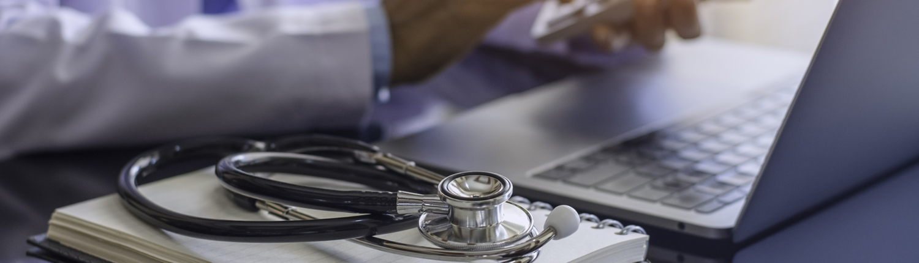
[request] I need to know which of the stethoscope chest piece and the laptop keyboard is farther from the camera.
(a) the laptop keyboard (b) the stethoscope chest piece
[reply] (a) the laptop keyboard
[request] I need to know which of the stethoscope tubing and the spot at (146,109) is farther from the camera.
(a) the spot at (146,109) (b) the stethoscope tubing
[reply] (a) the spot at (146,109)
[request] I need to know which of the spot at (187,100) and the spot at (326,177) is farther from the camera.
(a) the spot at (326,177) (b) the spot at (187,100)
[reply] (b) the spot at (187,100)
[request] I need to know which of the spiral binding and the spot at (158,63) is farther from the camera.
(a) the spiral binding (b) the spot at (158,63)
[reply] (b) the spot at (158,63)
